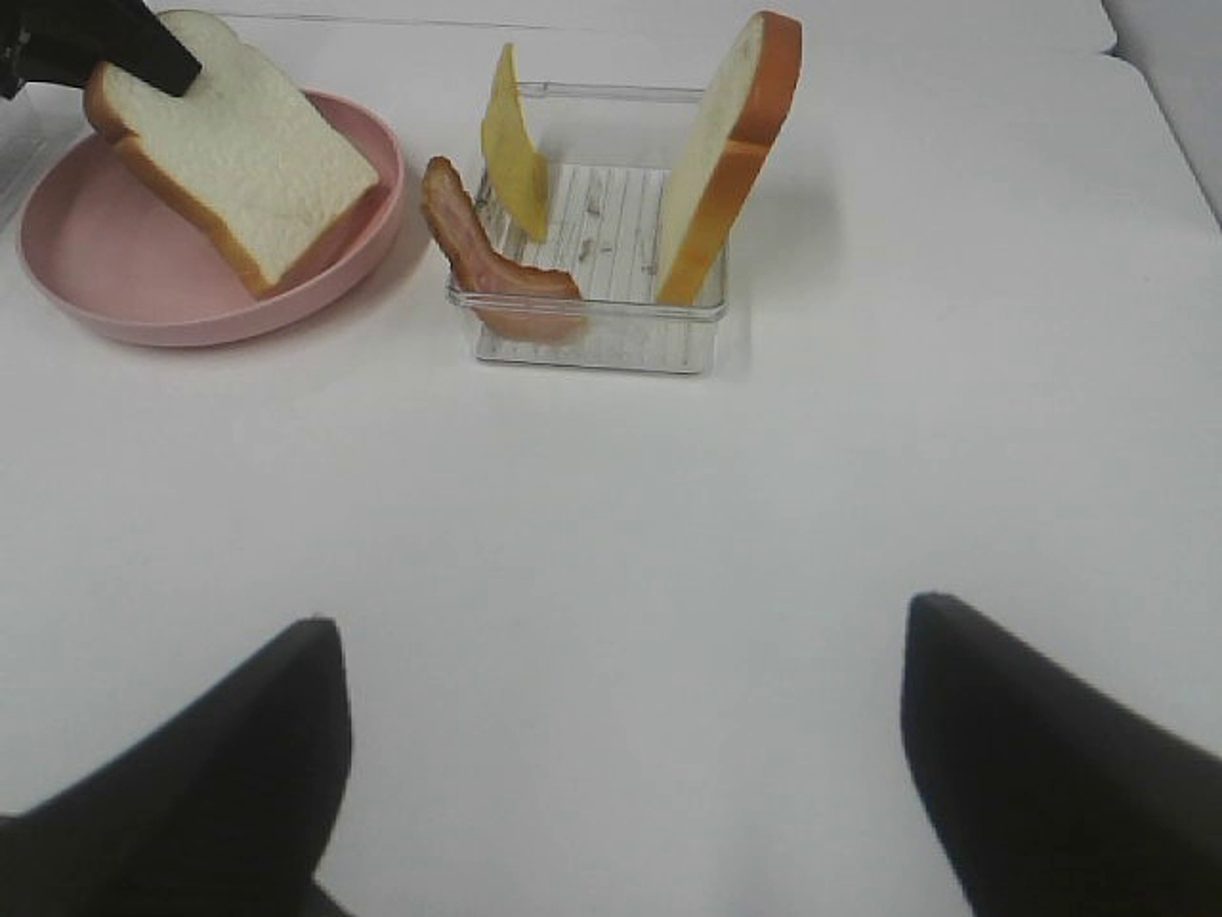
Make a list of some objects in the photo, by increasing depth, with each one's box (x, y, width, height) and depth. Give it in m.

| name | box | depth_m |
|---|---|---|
| brown bacon strip | [420, 157, 166, 187] | 0.443 |
| yellow cheese slice | [481, 44, 67, 197] | 0.534 |
| pink plate | [17, 92, 388, 254] | 0.536 |

